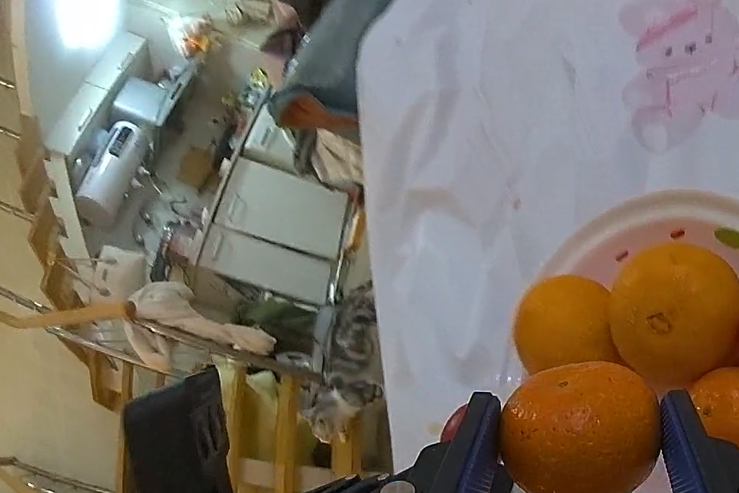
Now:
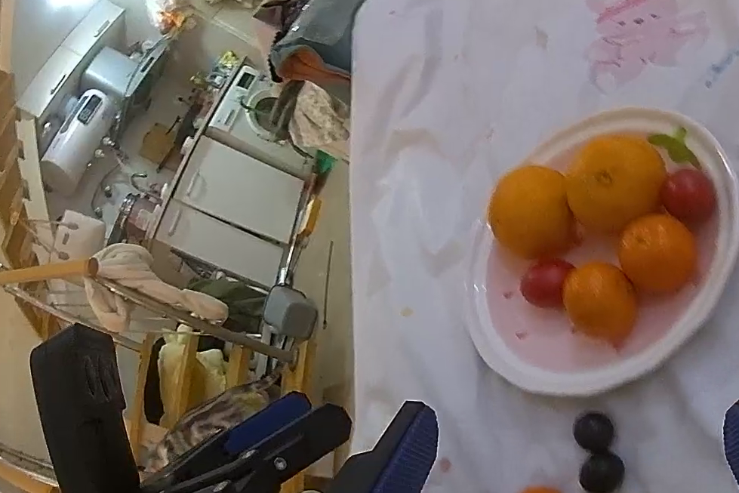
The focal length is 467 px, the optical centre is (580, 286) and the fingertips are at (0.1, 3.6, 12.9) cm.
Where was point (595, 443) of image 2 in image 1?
out of view
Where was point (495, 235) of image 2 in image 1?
[523, 364]
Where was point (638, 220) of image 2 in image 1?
[706, 378]
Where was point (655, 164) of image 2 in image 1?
[728, 293]
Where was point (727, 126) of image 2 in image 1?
out of view
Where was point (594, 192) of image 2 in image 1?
[647, 337]
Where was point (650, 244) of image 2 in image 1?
[720, 417]
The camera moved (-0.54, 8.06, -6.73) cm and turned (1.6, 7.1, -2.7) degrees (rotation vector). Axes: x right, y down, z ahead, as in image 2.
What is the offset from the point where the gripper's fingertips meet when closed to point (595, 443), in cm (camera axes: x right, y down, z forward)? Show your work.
Same point in image 1: out of view, so can't triangulate
Depth ≈ 24.1 cm
Right of the camera ≈ 0.8 cm
Down from the camera ≈ 8.5 cm
Offset = (right, down, depth) - fingertips = (0.8, 8.5, 24.1) - (0.1, 3.6, 12.9) = (0.7, 4.9, 11.2) cm
Between the fingers? no
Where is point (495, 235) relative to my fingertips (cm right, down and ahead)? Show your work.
Same point in image 1: (523, 364)
Lens distortion: small
Without the rotation = (523, 364) rotated by (-1.6, -7.1, 2.7) degrees = (459, 375)
Parallax in y = 375 - 235 = 140 px
Pixels from centre = 375 - 286 = 89 px
Depth = (focal length × move down - pixels from centre × move ahead) / parallax = (467 × 8.06 - 89 × (-6.73)) / 140 = (3764.02 - (-598.97)) / 140 = 4362.99 / 140 = 31.2 cm
Right of the camera = (x - centre x) × depth / focal length = (495 - 580) × 31.2 / 467 = -5.7 cm
Down from the camera = (y - centre y) × depth / focal length = (235 - 286) × 31.2 / 467 = -3.4 cm
Offset = (right, down, depth) - fingertips = (-5.7, -3.4, 31.2) - (0.1, 3.6, 12.9) = (-5.8, -7.0, 18.3) cm
Between the fingers? no
